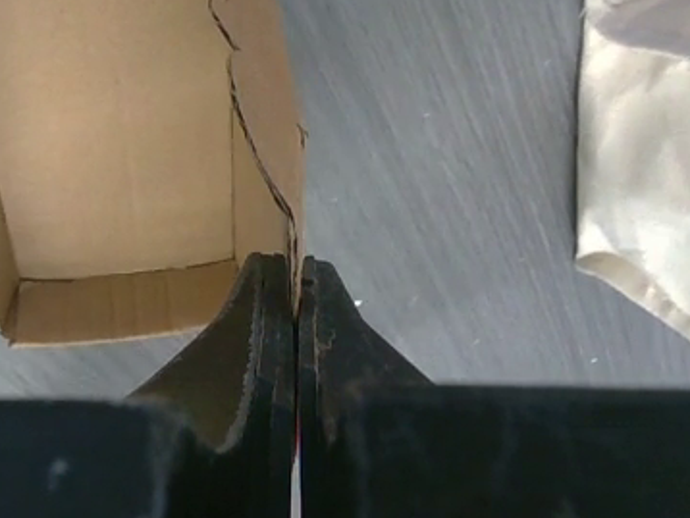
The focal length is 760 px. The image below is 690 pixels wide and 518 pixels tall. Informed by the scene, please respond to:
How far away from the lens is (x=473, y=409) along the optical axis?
1.40 inches

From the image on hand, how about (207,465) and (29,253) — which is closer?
(207,465)

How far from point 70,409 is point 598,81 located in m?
0.29

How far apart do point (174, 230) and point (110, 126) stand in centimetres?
4.5

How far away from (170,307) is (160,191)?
4.1 cm

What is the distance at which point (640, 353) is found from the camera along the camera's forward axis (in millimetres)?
452

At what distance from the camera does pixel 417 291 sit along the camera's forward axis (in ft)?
1.15

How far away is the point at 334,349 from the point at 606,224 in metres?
0.25

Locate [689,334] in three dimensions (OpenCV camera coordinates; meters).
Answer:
(0.147, 0.031, 0.333)

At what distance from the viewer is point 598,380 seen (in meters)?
0.46

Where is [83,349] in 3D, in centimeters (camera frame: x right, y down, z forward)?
(-10.5, 3.6, 30.4)

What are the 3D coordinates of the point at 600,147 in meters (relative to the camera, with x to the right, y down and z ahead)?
(0.101, -0.045, 0.302)

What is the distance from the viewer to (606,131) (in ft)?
0.98

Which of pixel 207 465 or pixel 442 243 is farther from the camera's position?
pixel 442 243

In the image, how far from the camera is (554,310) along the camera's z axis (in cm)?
39.7

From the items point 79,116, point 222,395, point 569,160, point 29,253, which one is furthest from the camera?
point 569,160

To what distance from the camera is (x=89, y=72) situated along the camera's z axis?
211 mm

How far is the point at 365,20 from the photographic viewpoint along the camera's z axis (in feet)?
0.83

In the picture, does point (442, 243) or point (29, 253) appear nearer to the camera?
point (29, 253)

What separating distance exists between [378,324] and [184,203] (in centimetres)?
13.6

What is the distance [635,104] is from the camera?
0.29m

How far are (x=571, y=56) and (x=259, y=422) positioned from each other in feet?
0.85

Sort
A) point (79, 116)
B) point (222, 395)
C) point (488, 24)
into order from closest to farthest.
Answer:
point (222, 395)
point (79, 116)
point (488, 24)
